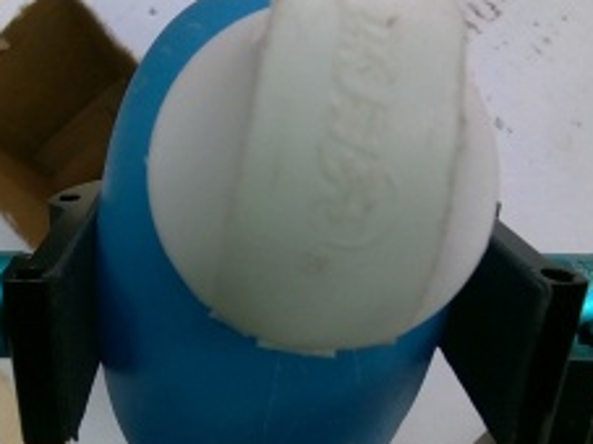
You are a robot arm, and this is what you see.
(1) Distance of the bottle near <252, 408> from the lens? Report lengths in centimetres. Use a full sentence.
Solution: The bottle near <252, 408> appears at a camera distance of 8.2 cm.
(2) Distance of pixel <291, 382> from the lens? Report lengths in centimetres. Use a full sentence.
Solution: Pixel <291, 382> appears at a camera distance of 8.1 cm.
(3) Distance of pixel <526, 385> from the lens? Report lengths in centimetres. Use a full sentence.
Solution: Pixel <526, 385> appears at a camera distance of 8.6 cm.
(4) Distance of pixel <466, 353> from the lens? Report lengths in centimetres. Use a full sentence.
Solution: Pixel <466, 353> appears at a camera distance of 10.1 cm.
